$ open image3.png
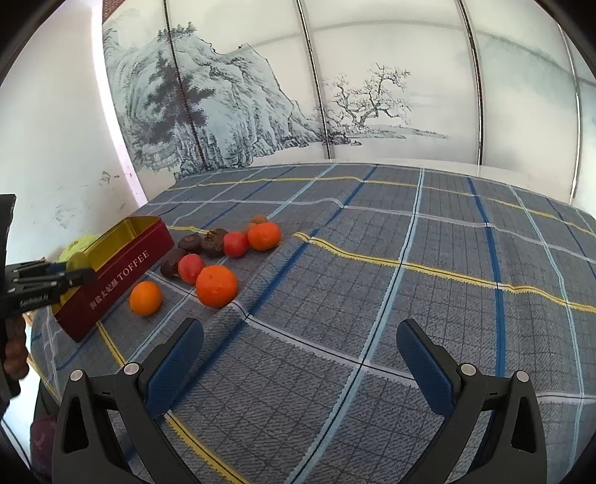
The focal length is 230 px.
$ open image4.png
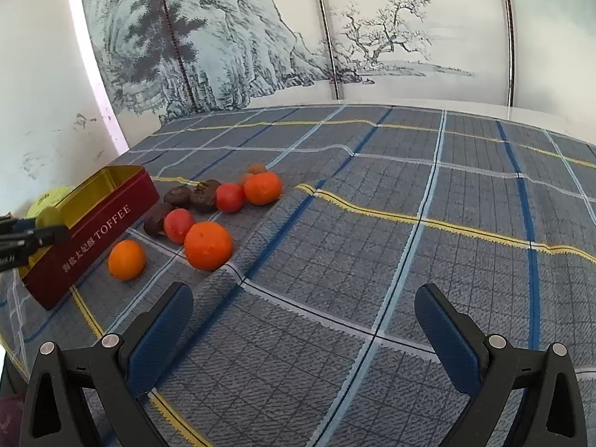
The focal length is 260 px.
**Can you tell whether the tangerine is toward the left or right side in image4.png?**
left

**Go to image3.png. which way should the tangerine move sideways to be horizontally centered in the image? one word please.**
right

